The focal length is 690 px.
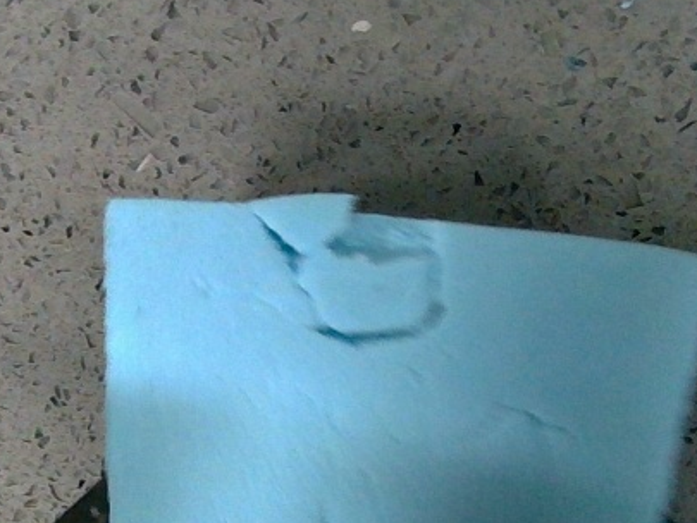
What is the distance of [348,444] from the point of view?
70 mm

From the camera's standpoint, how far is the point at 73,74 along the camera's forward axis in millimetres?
128

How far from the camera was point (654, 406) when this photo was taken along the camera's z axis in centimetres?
6.9

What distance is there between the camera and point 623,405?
0.069 meters

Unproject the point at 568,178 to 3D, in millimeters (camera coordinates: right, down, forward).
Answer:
(38, -14, 124)

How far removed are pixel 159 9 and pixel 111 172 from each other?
0.031 meters

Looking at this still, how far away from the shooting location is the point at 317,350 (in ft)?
0.232

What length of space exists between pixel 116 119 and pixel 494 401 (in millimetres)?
92

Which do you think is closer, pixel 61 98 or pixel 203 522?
pixel 203 522

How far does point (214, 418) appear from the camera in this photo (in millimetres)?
71

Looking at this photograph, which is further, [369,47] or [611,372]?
[369,47]

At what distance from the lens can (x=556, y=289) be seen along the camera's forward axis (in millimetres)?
69

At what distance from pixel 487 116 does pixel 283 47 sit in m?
0.038

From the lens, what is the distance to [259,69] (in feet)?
0.413

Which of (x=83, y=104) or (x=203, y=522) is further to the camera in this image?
(x=83, y=104)

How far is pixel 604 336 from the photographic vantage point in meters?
0.069

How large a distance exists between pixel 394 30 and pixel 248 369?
0.076m

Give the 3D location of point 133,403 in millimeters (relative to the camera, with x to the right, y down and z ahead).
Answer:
(-23, 15, 72)

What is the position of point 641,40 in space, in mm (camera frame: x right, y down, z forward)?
(48, -36, 122)

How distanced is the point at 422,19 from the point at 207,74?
0.039 m

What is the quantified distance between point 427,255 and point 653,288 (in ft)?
0.071
